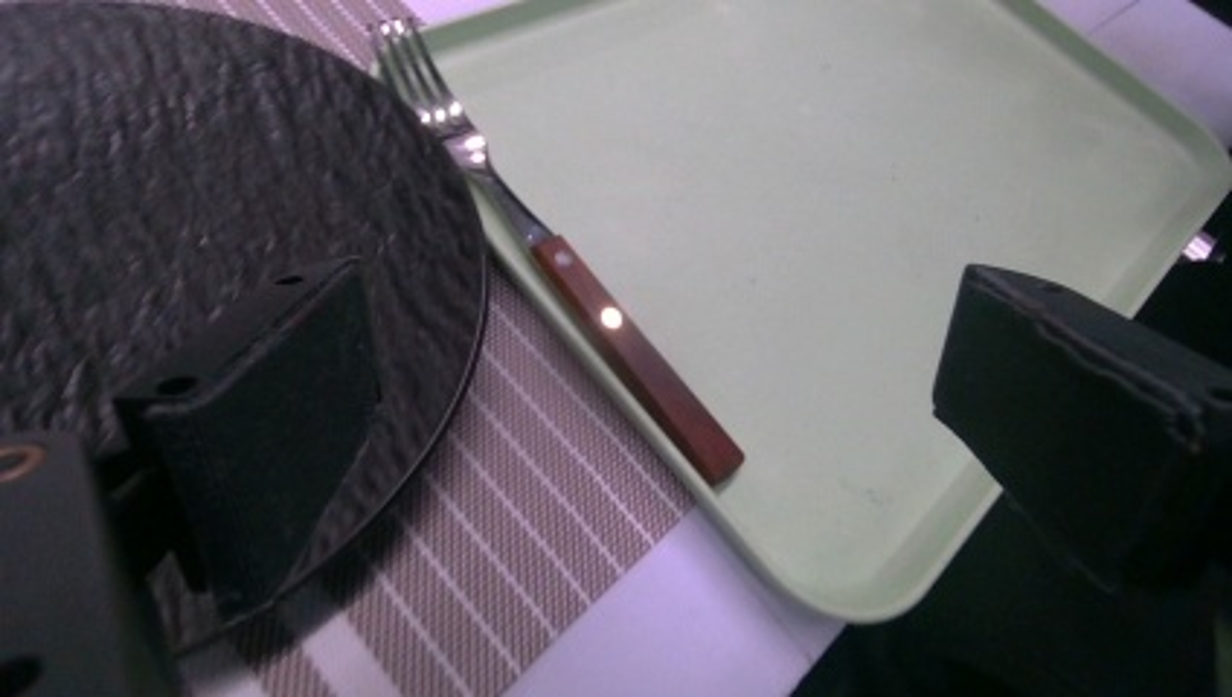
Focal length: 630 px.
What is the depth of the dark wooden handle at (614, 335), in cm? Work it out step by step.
True size ~ 9.6 cm
Opposite edges: (540, 245), (727, 471)
Size in pixels = sqrt((727 - 540)**2 + (471 - 245)**2) = 293 px
Distance from the camera = focal length * true size / size in pixels = 630 * 9.6 / 293 = 20.6 cm
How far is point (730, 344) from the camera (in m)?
0.22
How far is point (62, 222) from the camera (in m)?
0.18
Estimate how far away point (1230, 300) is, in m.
0.30
